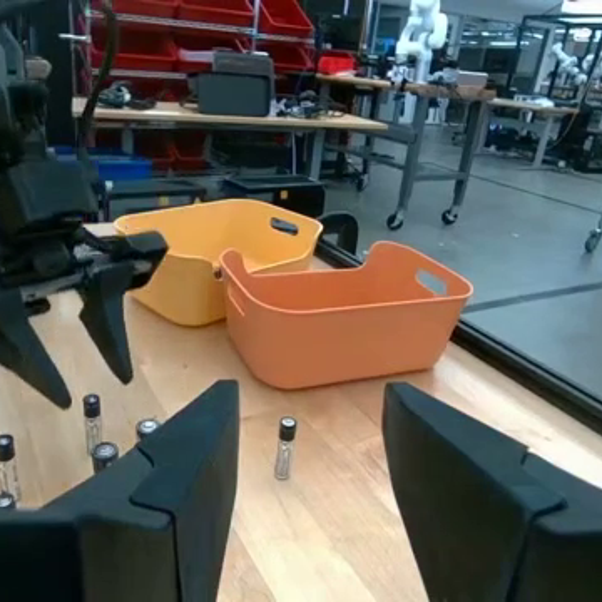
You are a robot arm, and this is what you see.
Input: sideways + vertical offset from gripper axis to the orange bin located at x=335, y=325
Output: right 4.4 centimetres / down 10.7 centimetres
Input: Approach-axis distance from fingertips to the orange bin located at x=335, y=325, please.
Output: approximately 29.3 centimetres
